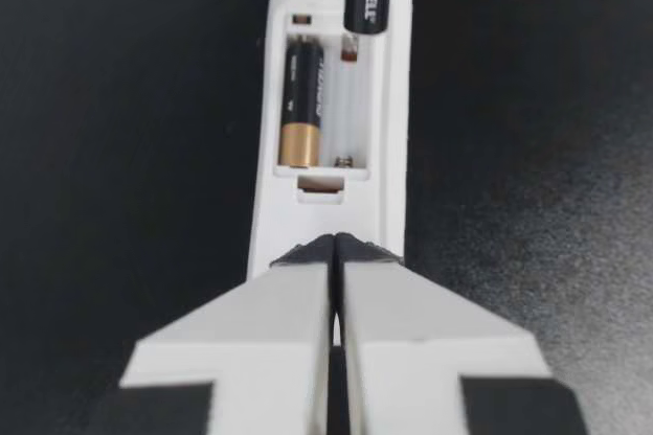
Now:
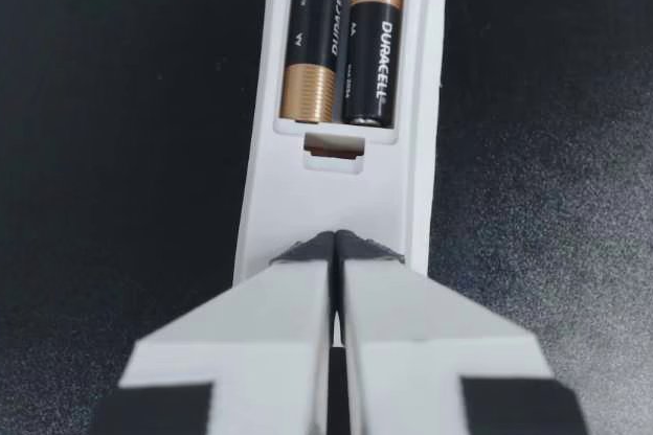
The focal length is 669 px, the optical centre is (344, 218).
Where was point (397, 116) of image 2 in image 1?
[369, 158]
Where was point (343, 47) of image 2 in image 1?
[326, 111]
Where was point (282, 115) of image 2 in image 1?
[279, 163]
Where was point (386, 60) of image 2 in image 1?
[360, 118]
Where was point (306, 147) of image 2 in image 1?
[299, 187]
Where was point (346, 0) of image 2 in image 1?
[327, 75]
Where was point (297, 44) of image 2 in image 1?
[289, 109]
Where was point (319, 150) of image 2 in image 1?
[309, 188]
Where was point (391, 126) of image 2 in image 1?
[365, 166]
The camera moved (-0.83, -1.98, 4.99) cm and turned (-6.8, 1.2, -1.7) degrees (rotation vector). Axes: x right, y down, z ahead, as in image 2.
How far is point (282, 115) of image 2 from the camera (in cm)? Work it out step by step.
In image 1: (279, 163)
Lens distortion: small
Corrected for the turn = (279, 163) rotated by (6.8, -1.2, 1.7) degrees = (266, 80)
Disparity in y = 80 - 115 = -35 px
Pixels from centre = 80 - 218 = -138 px
Depth = (focal length × move down - pixels from centre × move ahead) / disparity = (669 × (-1.98) - (-138) × 4.99) / (-35) = (-1324.62 - (-688.62)) / (-35) = -636 / (-35) = 18.2 cm
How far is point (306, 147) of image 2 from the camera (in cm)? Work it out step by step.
In image 1: (299, 187)
Lens distortion: small
Corrected for the turn = (299, 187) rotated by (6.8, -1.2, 1.7) degrees = (286, 105)
Disparity in y = 105 - 147 = -42 px
Pixels from centre = 105 - 218 = -113 px
Depth = (focal length × move down - pixels from centre × move ahead) / disparity = (669 × (-1.98) - (-113) × 4.99) / (-42) = (-1324.62 - (-563.87)) / (-42) = -760.75 / (-42) = 18.1 cm
